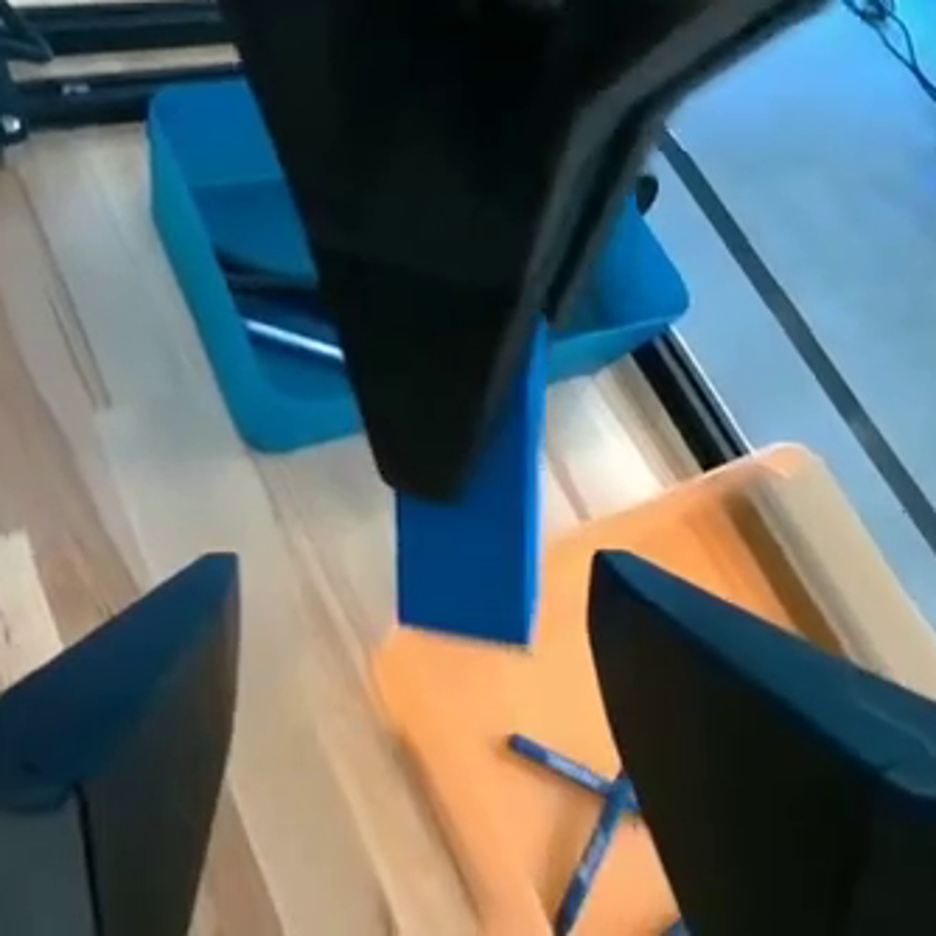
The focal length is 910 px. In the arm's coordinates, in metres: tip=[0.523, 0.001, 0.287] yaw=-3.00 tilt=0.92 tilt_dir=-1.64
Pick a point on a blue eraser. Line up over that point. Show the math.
Blue eraser: at (469, 542)
Spot straight below the gripper: (172, 849)
Error right in the picture ≈ 0.012 m
Error up in the picture ≈ 0.013 m
Picture right, in the arm's axes = (cos(yaw), sin(yaw)) = (cos(-3.00), sin(-3.00)) = (-0.990, -0.141)
Picture up, in the arm's axes = (-sin(yaw), cos(yaw)) = (0.141, -0.990)
Move = error right · picture right + error up · picture up = 0.012 · (-0.990, -0.141) + 0.013 · (0.141, -0.990) = (-0.010, -0.015) m
New position = tip + move = (0.523, 0.001) + (-0.010, -0.015) = (0.513, -0.014) m
Length of the move = √((-0.010)² + (-0.015)²) = 0.018 m
Lined up already (within 0.02 m)? 0.018 < 0.02, so yes
